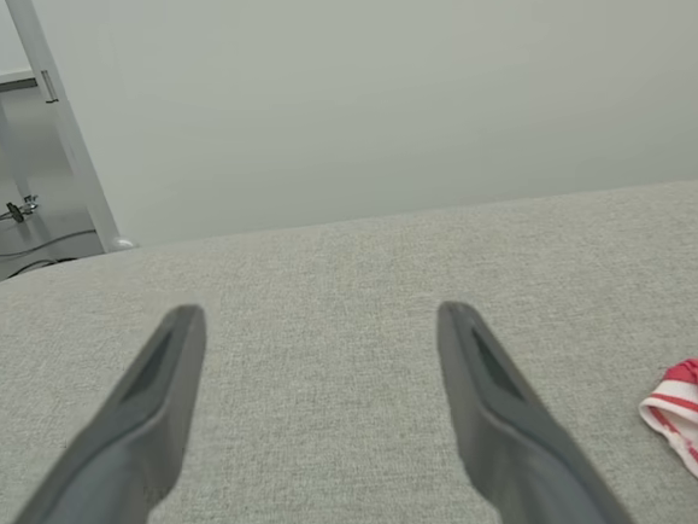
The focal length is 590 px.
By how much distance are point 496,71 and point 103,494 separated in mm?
603

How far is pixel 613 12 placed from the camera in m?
0.57

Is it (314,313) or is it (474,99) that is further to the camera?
(474,99)

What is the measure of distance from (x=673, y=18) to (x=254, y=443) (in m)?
0.55

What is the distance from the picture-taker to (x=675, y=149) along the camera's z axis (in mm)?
636

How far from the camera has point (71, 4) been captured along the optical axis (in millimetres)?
583

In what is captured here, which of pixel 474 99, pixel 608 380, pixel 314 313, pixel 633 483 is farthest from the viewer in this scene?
pixel 474 99

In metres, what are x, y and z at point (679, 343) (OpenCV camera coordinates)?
(0.149, 0.037, 0.276)

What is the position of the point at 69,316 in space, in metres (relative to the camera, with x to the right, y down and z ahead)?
(-0.186, 0.036, 0.377)

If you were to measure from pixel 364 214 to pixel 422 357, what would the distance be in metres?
0.42

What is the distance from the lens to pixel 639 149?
0.64 meters

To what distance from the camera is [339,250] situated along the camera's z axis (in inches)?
15.65

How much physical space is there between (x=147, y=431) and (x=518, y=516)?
4.9cm

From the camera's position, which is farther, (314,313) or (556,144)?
(556,144)

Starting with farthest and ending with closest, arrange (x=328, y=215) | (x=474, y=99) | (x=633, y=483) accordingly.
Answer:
1. (x=328, y=215)
2. (x=474, y=99)
3. (x=633, y=483)

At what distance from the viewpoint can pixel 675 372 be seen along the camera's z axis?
0.24 metres

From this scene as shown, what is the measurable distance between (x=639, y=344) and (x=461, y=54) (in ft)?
1.30

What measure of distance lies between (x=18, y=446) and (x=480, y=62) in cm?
52.1

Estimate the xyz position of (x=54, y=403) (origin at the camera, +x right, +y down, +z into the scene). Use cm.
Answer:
(-15.7, 7.6, 30.0)

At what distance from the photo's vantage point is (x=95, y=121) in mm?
652

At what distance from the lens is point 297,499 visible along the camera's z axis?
230 mm

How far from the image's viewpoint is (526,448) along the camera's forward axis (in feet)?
0.26

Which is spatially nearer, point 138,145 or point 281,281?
point 281,281
